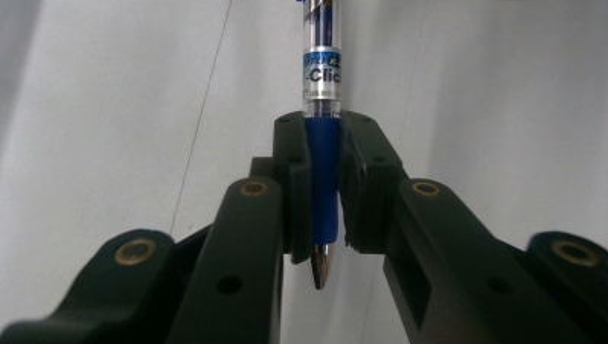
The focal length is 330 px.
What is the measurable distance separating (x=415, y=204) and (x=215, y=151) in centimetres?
10.0

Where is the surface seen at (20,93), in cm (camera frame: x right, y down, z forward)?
(-12.7, -3.5, 14.5)

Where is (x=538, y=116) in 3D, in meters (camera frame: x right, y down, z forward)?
(0.113, -0.027, 0.160)

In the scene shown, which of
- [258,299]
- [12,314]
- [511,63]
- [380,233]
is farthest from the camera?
[511,63]

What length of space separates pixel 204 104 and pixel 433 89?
4.21 inches

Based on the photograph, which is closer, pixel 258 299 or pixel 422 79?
pixel 258 299

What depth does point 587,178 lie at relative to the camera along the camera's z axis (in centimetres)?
15.8

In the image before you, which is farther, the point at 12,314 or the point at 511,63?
the point at 511,63

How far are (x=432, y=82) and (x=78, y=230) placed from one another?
0.570 feet

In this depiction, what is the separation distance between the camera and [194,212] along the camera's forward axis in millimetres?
145

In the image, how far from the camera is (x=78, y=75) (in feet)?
0.48

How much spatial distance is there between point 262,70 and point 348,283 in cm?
10.4

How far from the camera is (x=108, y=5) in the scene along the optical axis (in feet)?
0.50

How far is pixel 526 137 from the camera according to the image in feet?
0.52

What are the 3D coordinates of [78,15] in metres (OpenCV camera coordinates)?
(-0.104, -0.072, 0.150)

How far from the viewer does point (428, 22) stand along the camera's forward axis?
160 mm

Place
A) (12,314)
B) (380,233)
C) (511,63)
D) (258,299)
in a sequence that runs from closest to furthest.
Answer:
(258,299) < (380,233) < (12,314) < (511,63)

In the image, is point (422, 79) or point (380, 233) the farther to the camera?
point (422, 79)

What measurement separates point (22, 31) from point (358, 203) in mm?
171

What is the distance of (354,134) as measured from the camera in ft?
0.30

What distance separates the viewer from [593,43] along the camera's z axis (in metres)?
0.17

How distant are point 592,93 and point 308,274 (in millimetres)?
163

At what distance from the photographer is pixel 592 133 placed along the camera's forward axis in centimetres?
16.1
